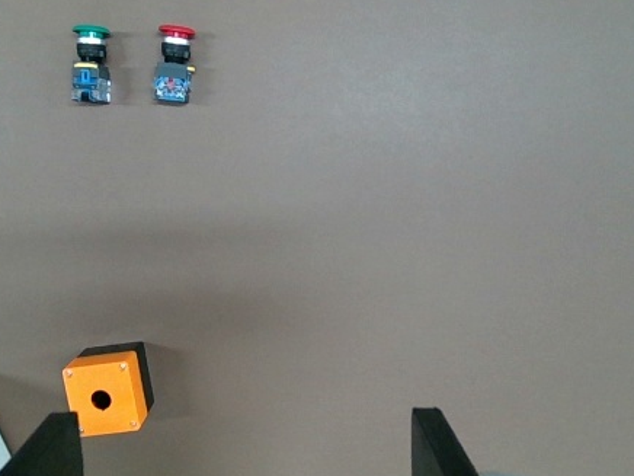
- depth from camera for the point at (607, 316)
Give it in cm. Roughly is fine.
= 65
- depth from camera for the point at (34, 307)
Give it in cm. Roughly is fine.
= 64
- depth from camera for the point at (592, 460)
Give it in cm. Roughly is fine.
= 68
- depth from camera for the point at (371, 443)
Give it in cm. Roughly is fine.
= 67
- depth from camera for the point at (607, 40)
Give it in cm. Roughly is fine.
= 60
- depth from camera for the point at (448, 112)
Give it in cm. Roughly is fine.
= 61
